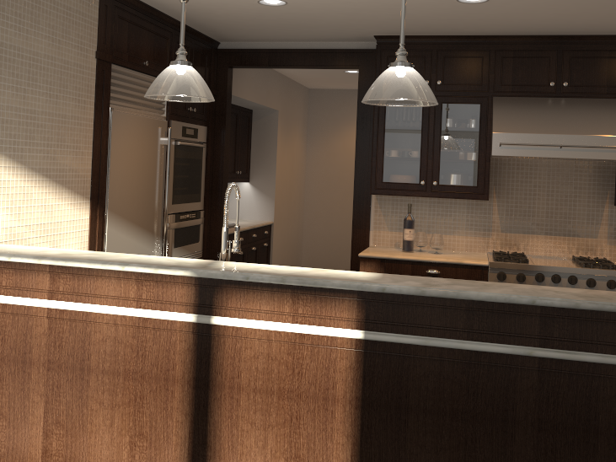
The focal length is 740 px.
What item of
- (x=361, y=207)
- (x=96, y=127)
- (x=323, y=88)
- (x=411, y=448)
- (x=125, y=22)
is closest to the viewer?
(x=411, y=448)

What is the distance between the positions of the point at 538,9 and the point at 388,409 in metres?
2.95

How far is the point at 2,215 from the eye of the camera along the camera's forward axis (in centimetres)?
358

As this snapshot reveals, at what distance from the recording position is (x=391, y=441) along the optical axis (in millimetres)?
2925

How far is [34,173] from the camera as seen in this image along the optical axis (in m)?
3.81

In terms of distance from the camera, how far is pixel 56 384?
127 inches

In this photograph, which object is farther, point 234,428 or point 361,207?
point 361,207

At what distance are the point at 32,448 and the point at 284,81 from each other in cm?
594

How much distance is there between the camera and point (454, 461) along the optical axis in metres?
2.88

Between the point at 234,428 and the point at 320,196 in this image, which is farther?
the point at 320,196

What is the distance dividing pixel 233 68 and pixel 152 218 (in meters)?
2.03

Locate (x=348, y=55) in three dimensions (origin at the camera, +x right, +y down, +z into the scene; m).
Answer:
(0.34, -1.47, 6.13)

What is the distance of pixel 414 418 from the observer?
2.90m

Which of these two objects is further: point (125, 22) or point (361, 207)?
point (361, 207)

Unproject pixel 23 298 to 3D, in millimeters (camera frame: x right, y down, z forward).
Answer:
(-1233, 289, 3215)

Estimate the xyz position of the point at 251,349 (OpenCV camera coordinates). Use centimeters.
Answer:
(-23, 47, 302)

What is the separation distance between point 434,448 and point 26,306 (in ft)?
5.86

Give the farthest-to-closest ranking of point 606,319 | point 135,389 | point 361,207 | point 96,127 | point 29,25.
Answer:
point 361,207, point 96,127, point 29,25, point 135,389, point 606,319

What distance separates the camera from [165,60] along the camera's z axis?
5335 millimetres

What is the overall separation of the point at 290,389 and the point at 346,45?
3843 mm

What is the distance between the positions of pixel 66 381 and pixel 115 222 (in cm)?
169

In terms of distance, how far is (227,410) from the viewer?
3060 millimetres

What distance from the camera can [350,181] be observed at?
9783 mm
